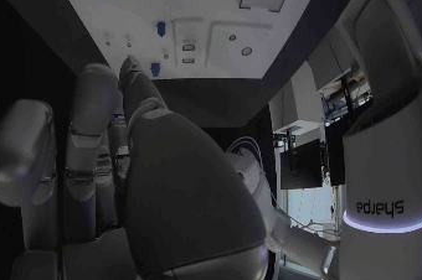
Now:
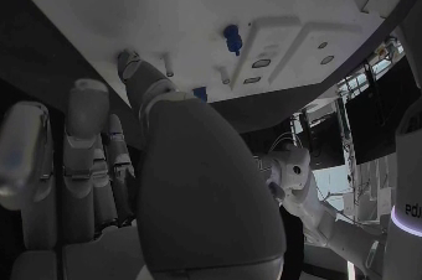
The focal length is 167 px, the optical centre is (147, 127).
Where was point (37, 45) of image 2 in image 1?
[65, 18]
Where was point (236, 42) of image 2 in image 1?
[162, 31]
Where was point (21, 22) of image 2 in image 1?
[60, 5]
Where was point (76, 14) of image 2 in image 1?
[85, 8]
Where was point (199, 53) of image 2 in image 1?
[147, 37]
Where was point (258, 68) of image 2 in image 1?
[188, 51]
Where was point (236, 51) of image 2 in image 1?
[161, 34]
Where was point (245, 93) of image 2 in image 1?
[189, 74]
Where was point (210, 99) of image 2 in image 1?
[166, 75]
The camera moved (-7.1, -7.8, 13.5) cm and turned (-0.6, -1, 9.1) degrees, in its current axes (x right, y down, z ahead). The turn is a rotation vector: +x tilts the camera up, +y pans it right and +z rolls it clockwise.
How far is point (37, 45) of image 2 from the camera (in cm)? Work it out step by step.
In image 1: (65, 18)
Lens distortion: too large to triangulate
Estimated depth: about 12.6 cm
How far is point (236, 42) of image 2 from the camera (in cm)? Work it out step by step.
In image 1: (162, 31)
Lens distortion: too large to triangulate
Estimated depth: about 12.6 cm
